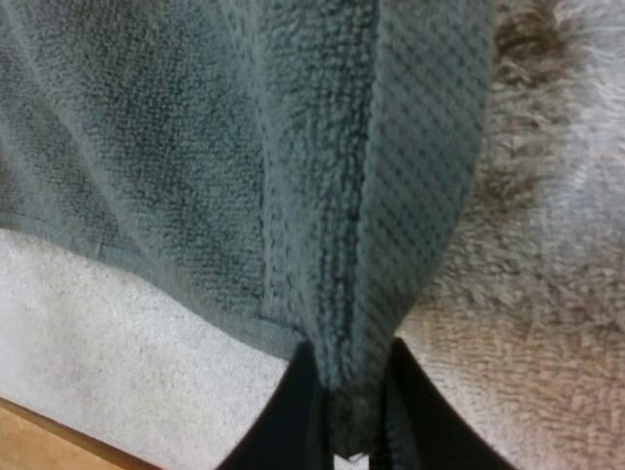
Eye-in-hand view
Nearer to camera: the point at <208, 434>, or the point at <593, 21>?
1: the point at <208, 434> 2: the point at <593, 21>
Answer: 2
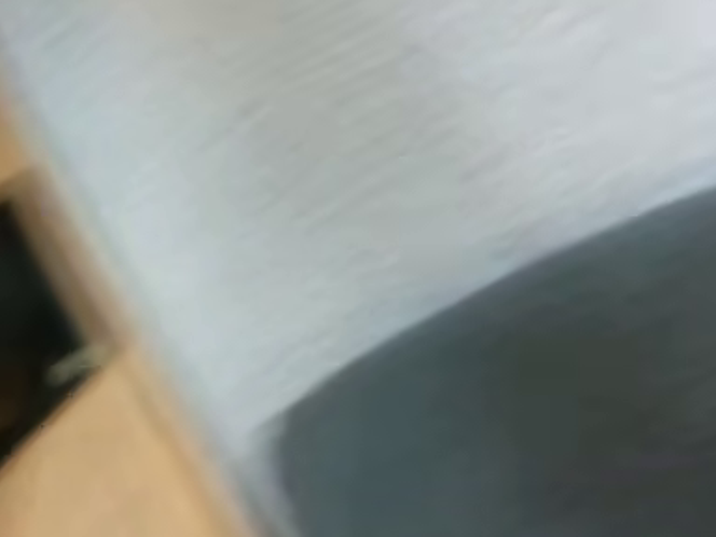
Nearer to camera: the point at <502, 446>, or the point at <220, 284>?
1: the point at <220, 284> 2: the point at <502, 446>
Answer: 2
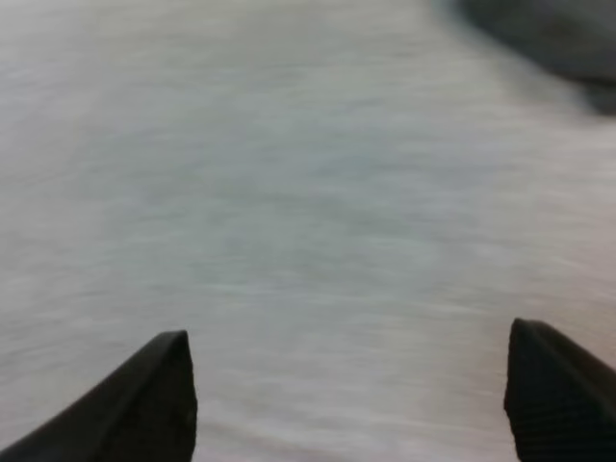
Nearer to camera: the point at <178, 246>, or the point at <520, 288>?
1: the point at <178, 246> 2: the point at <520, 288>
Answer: 2
